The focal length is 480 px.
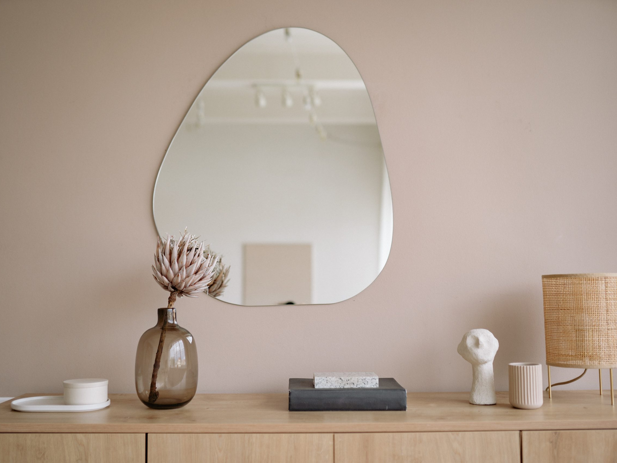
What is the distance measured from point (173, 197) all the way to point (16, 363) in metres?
0.78

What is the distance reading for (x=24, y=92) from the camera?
5.65ft

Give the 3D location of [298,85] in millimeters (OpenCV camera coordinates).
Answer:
(-37, -523, 1731)

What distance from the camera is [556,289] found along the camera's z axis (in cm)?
151

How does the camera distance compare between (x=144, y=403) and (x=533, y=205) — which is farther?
(x=533, y=205)

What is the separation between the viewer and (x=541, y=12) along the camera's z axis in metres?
1.79

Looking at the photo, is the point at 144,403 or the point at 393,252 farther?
the point at 393,252

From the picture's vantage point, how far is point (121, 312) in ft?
5.45

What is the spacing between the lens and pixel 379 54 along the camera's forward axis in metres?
1.77

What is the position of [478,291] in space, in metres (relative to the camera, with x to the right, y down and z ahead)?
(0.59, 0.21, 1.71)

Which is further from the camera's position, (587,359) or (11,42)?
(11,42)

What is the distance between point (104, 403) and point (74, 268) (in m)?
0.51

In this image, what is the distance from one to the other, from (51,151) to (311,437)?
1.31 m

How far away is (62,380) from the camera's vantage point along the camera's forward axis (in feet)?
5.38

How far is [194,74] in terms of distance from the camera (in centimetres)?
174

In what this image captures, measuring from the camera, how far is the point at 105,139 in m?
1.71

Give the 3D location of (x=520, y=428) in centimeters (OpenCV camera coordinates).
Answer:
(54, 50, 125)

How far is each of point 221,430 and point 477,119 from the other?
1340 mm

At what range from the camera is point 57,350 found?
1650 millimetres

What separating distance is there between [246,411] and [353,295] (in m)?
0.55

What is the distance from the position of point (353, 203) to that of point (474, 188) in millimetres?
437
